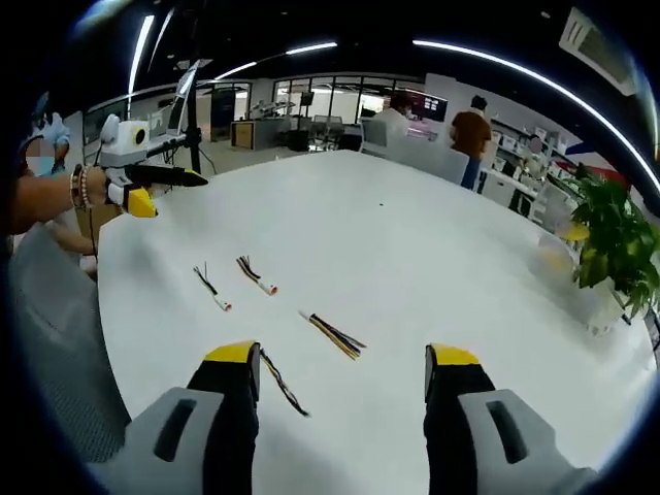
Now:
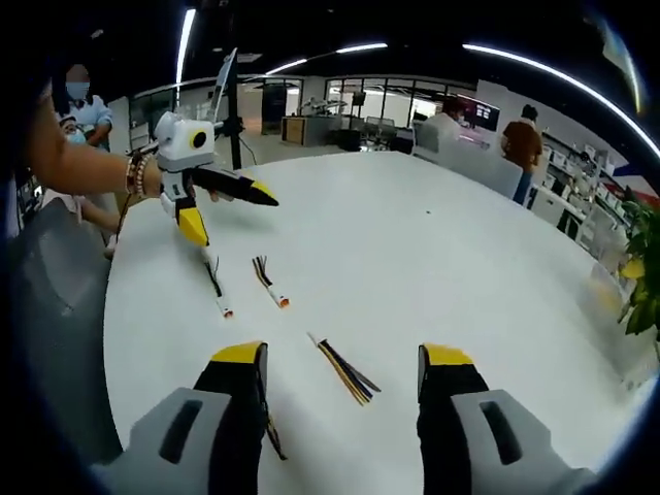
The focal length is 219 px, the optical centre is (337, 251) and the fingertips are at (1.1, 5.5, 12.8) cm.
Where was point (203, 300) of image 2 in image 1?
[200, 300]
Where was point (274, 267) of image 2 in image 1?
[257, 263]
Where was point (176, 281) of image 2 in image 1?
[169, 287]
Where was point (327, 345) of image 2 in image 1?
[317, 318]
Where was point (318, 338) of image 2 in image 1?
[308, 314]
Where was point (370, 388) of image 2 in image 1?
[357, 345]
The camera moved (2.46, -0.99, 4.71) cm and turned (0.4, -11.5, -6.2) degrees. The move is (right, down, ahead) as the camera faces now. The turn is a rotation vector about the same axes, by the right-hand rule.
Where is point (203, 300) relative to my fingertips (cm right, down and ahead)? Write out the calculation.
In image 1: (200, 300)
Lens distortion: large, but it has little effect on this depth
With the camera's turn undone = (200, 300) rotated by (-0.4, 11.5, 6.2) degrees = (251, 285)
Shift in x = 251 - 203 = 48 px
Pixels from centre = 251 - 337 = -86 px
Depth = (focal length * move right - pixels from centre * move ahead) / shift = (219 * 2.46 - (-86) * 4.71) / 48 = (538.74 - (-405.06)) / 48 = 943.8 / 48 = 19.7 cm
Right of the camera ~ -14.3 cm
Down from the camera ~ 5.2 cm
Offset = (right, down, depth) - fingertips = (-14.3, 5.2, 19.7) - (1.1, 5.5, 12.8) = (-15.4, -0.3, 6.9) cm
Would closing now pinch that exact spot? no
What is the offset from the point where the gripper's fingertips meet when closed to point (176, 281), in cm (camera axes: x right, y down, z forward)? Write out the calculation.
In image 1: (169, 287)
Lens distortion: too large to triangulate
Estimated depth ~ 22.0 cm
Right of the camera ~ -20.4 cm
Down from the camera ~ 3.7 cm
Offset = (right, down, depth) - fingertips = (-20.4, 3.7, 22.0) - (1.1, 5.5, 12.8) = (-21.5, -1.8, 9.2) cm
Would closing now pinch that exact spot? no
